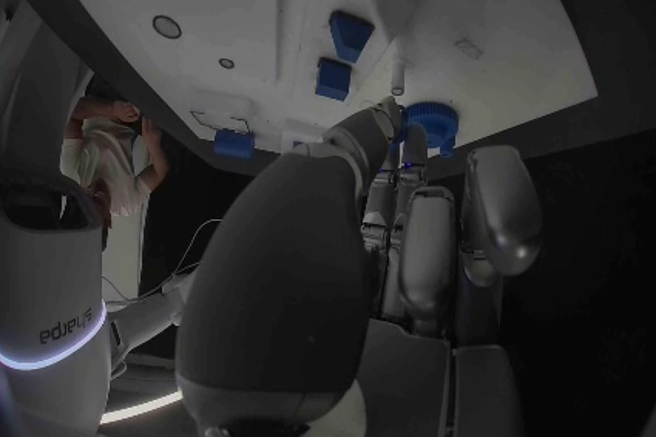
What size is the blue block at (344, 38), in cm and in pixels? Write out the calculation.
True span ≈ 2.0 cm
Edge pixels: (337, 53), (355, 17)
Span in the image = √((355 − 337)² + (53 − 17)²) = 40 px
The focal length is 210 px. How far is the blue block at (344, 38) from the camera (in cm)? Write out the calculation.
Depth = focal length × true span / span in the image = 210 × 2.0 / 40 = 10.5 cm
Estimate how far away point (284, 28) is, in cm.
12.0
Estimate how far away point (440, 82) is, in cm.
14.8
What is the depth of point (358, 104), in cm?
20.1
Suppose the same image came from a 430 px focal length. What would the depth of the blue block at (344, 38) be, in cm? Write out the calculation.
Depth = focal length × true span / span in the image = 430 × 2.0 / 40 = 21.5 cm
